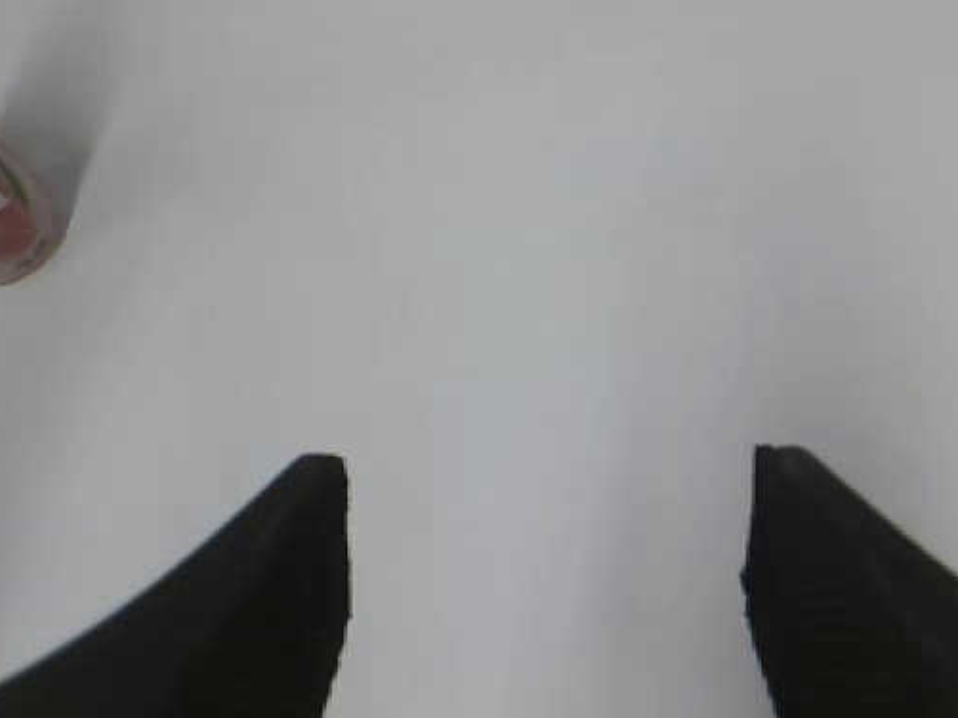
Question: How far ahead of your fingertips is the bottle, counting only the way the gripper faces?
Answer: 32.2 cm.

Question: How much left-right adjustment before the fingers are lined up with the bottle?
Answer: Left: 24.6 cm.

